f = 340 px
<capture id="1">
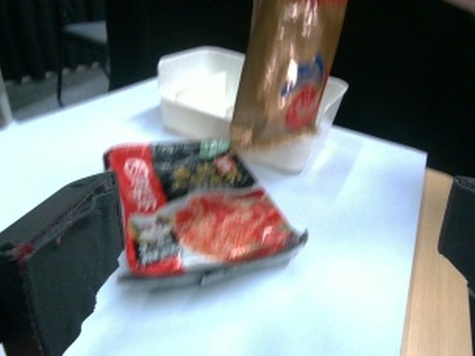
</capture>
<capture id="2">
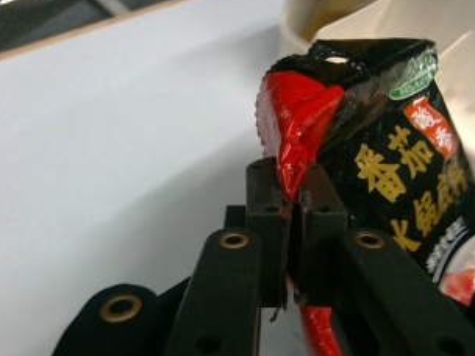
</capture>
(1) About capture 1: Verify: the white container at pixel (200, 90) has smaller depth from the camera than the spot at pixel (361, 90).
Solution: yes
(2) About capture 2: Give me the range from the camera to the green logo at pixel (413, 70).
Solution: around 5.5 inches
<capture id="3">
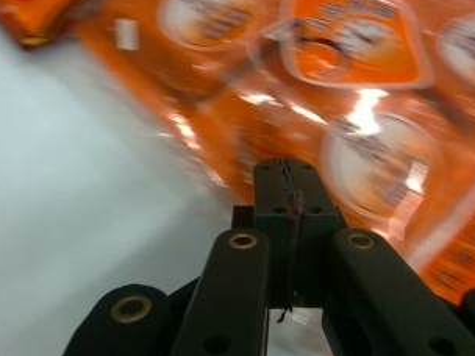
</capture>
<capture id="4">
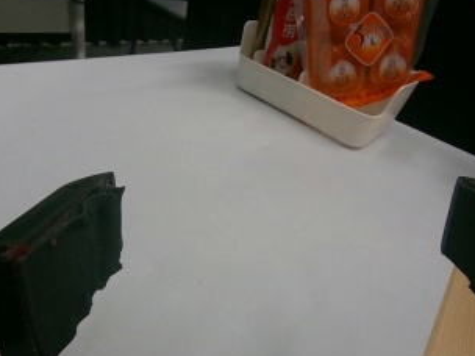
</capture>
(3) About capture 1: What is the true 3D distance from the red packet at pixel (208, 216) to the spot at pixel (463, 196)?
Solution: around 8.6 inches
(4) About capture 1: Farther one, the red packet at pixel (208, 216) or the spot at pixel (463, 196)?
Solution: the red packet at pixel (208, 216)
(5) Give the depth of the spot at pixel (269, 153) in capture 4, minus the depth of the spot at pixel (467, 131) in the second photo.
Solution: 2.9 inches
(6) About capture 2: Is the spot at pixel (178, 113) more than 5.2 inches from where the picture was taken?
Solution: yes
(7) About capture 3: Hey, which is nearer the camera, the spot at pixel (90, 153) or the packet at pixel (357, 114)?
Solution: the packet at pixel (357, 114)
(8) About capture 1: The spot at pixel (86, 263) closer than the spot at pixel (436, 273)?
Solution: yes
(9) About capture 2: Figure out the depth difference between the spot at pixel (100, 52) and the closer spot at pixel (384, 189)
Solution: around 7.0 inches
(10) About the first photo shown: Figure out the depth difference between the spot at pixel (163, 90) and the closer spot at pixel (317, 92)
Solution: around 7.5 inches
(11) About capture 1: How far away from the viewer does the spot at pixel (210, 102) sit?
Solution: around 20.3 inches
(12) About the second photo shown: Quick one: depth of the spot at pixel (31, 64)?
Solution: around 10.9 inches
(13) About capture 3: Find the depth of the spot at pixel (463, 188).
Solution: around 4.2 inches
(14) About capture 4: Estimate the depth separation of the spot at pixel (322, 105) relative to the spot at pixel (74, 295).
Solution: around 14.0 inches
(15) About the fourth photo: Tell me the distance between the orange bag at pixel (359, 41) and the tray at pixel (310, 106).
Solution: around 3.9 inches
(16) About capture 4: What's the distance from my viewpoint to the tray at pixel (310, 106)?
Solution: around 17.2 inches
